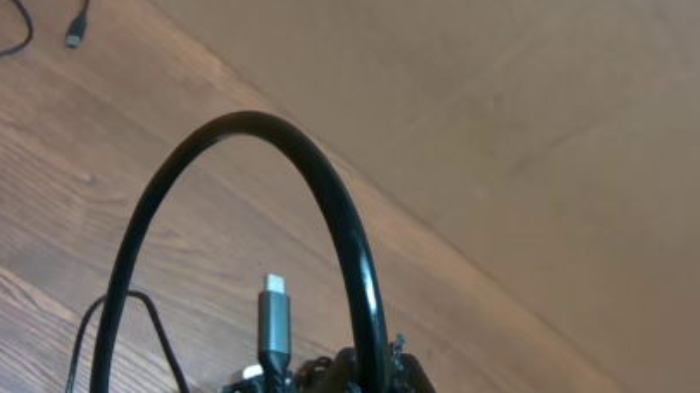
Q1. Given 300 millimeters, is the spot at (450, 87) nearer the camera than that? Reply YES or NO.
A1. NO

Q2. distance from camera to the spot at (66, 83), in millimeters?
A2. about 607 millimeters

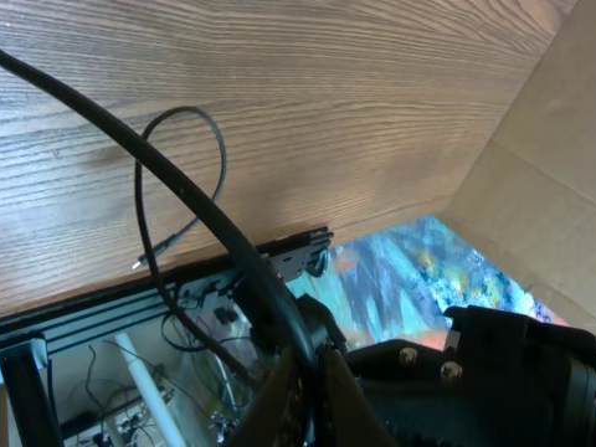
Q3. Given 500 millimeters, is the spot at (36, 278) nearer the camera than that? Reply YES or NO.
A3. YES

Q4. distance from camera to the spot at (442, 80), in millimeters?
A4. about 544 millimeters

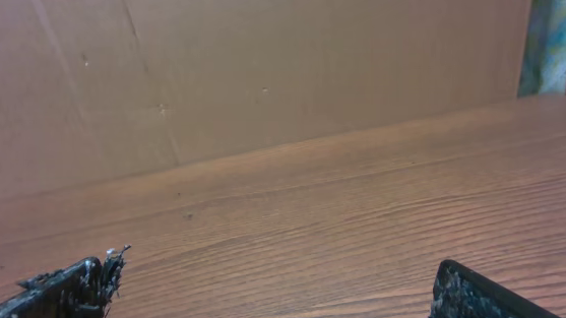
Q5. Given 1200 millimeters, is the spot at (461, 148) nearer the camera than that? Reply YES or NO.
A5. YES

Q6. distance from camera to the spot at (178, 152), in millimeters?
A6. about 632 millimeters

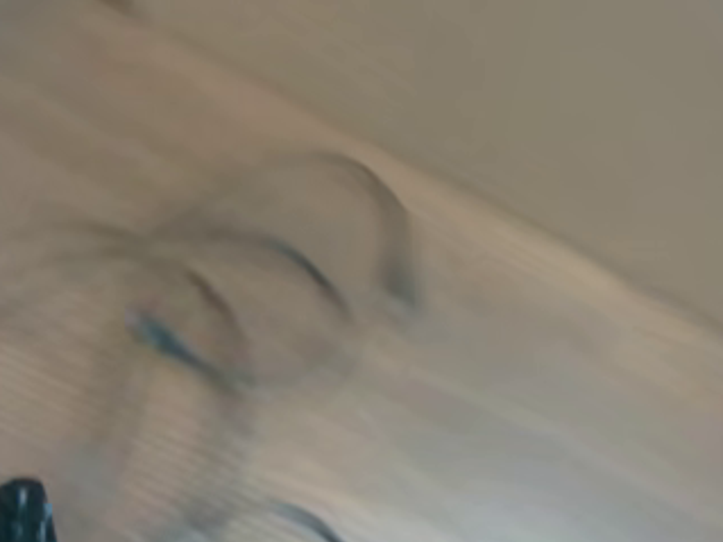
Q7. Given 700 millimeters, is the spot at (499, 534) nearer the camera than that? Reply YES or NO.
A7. YES

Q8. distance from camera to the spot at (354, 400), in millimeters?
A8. about 471 millimeters

